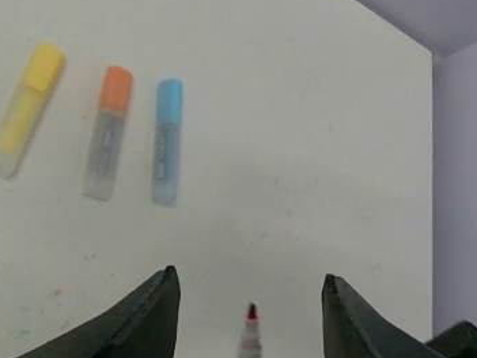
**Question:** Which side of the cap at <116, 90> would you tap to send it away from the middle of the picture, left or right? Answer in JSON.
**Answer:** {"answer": "right"}

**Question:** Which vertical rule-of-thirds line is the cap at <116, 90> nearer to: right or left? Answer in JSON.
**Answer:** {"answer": "left"}

